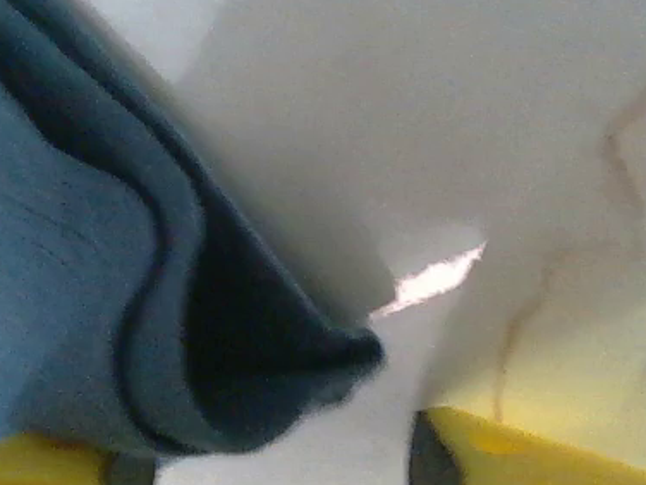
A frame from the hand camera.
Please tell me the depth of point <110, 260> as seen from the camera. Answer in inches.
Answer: 3.1 inches
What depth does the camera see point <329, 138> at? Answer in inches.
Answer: 2.9 inches
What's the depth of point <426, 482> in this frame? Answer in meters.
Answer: 0.088 meters
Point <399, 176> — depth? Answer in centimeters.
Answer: 7.3 centimeters
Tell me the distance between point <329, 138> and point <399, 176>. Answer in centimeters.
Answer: 0.9 centimeters
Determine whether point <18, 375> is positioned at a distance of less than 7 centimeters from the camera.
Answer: Nope
